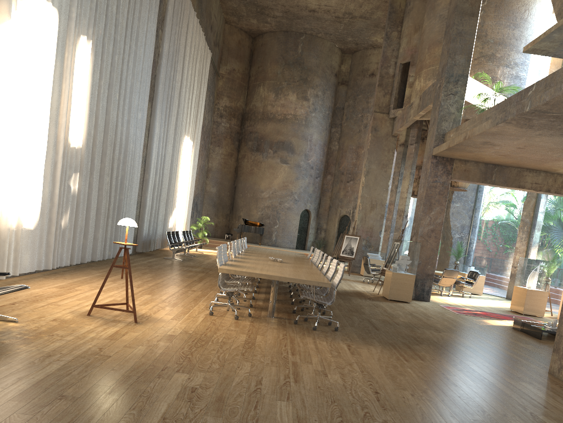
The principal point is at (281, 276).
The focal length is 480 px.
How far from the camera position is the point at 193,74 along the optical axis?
1870 centimetres

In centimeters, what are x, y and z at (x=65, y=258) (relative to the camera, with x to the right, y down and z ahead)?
(-428, -36, 957)

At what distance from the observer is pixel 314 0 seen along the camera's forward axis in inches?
847

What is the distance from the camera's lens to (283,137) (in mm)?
25741

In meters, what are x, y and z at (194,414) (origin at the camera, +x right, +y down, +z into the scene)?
(-0.64, 1.01, 3.55)

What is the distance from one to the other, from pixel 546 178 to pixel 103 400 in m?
12.9

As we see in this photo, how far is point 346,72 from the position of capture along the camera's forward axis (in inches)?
1075

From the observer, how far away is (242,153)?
27099mm

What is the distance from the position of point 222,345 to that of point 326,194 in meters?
23.3

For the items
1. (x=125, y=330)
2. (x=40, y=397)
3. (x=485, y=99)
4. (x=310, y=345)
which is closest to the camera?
(x=40, y=397)

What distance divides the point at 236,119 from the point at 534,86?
67.4 ft

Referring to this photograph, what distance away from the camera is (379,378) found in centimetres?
514

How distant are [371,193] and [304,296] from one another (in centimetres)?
1340

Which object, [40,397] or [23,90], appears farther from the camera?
[23,90]

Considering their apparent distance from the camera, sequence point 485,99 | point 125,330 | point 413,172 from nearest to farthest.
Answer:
point 125,330 < point 485,99 < point 413,172

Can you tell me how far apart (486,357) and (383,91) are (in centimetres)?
1511

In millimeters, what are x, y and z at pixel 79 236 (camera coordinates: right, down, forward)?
(-4213, -841, 10075)

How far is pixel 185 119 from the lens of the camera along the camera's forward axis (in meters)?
18.3

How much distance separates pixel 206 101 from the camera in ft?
75.7

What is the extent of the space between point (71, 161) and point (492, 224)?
31455mm

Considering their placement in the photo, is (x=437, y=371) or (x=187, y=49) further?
(x=187, y=49)

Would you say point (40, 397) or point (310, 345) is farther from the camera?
point (310, 345)

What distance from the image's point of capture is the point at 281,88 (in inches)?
1005
